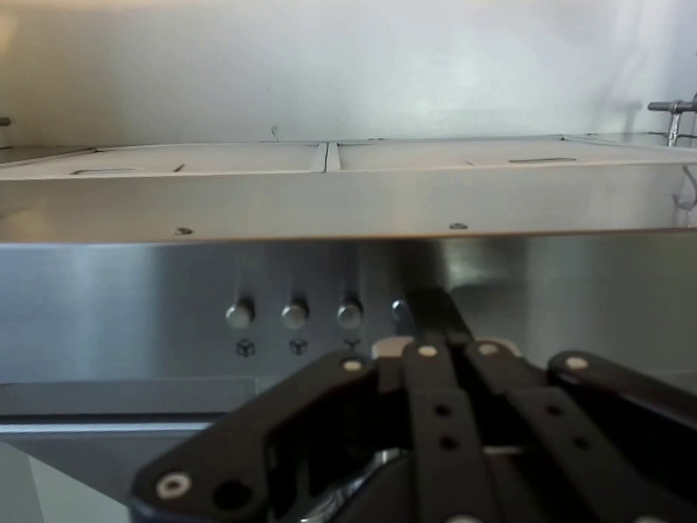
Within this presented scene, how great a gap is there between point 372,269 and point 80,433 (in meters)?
0.135

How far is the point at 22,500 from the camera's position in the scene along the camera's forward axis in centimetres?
71.1

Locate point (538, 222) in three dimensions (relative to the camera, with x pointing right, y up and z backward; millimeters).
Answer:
(62, 13, -176)

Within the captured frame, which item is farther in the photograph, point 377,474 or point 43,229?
point 43,229

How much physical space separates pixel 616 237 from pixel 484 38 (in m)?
0.501

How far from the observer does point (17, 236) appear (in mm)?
168

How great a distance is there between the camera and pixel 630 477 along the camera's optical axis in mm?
79

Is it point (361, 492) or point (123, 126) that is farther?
point (123, 126)

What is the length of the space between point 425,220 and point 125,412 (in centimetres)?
13.6

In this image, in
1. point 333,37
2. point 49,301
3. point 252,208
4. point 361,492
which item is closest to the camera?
point 361,492

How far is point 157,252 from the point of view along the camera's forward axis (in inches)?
6.39

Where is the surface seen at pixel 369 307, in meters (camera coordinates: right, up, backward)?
(0.006, -0.015, -0.170)

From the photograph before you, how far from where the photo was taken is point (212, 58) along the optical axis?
23.67 inches

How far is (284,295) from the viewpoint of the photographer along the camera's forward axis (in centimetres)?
16.8

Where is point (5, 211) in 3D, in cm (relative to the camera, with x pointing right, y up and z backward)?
(-13.5, 2.0, -20.5)

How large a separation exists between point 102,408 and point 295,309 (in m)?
0.097

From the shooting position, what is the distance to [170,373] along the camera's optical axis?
0.571 feet

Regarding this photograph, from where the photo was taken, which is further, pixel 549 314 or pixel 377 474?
pixel 549 314

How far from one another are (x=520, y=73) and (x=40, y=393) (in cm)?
58.0

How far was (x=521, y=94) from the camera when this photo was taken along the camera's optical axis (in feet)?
2.025

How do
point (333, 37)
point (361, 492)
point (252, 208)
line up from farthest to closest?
point (333, 37) > point (252, 208) > point (361, 492)

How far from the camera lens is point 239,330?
0.561 ft

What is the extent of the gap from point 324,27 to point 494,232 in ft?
1.652
